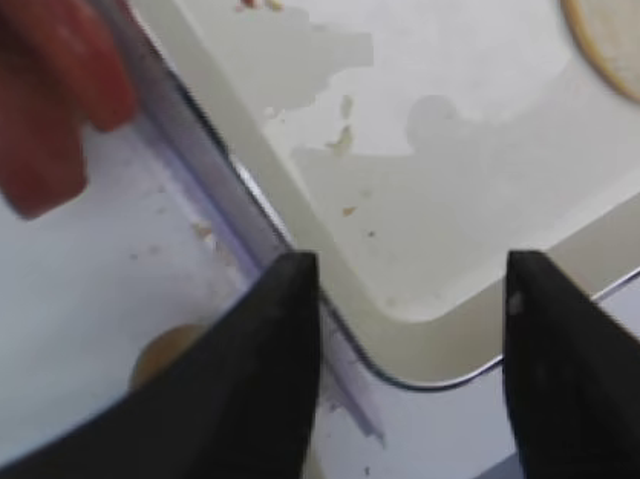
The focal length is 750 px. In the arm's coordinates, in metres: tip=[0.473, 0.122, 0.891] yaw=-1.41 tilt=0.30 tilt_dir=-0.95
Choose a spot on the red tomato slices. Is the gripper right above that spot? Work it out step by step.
Red tomato slices: at (23, 92)
Going straight down, the gripper lands at: (310, 139)
Offset right in the image ≈ -0.067 m
Offset up in the image ≈ 0.026 m
Image right, in the arm's axes = (cos(yaw), sin(yaw)) = (cos(-1.41), sin(-1.41)) = (0.160, -0.987)
Image up, in the arm's axes = (-sin(yaw), cos(yaw)) = (0.987, 0.160)
Move = offset right × image right + offset up × image up = -0.067 × (0.160, -0.987) + 0.026 × (0.987, 0.160) = (0.015, 0.070) m
New position = tip + move = (0.473, 0.122) + (0.015, 0.070) = (0.488, 0.192) m
Distance to move = √(0.015² + 0.070²) = 0.072 m
Lined up (within 0.02 m)? 0.072 ≥ 0.02, so no
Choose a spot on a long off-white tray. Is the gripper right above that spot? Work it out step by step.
Long off-white tray: at (452, 182)
Going straight down, the gripper lands at: (310, 139)
Offset right in the image ≈ 0.045 m
Offset up in the image ≈ -0.018 m
Image right, in the arm's axes = (cos(yaw), sin(yaw)) = (cos(-1.41), sin(-1.41)) = (0.160, -0.987)
Image up, in the arm's axes = (-sin(yaw), cos(yaw)) = (0.987, 0.160)
Move = offset right × image right + offset up × image up = 0.045 × (0.160, -0.987) + (-0.018) × (0.987, 0.160) = (-0.011, -0.047) m
New position = tip + move = (0.473, 0.122) + (-0.011, -0.047) = (0.462, 0.075) m
Distance to move = √((-0.011)² + (-0.047)²) = 0.048 m
Lined up (within 0.02 m)? 0.048 ≥ 0.02, so no
